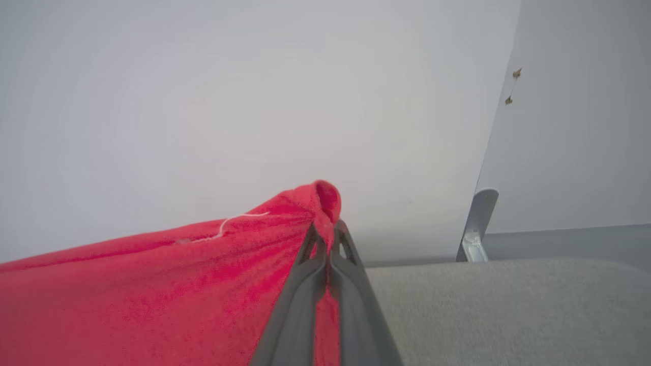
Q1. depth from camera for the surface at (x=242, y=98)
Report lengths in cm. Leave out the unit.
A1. 29.8

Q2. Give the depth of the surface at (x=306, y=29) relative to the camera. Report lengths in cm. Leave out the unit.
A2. 25.0

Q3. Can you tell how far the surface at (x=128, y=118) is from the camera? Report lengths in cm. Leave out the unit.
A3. 31.6

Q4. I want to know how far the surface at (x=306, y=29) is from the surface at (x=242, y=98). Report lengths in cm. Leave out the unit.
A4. 10.7

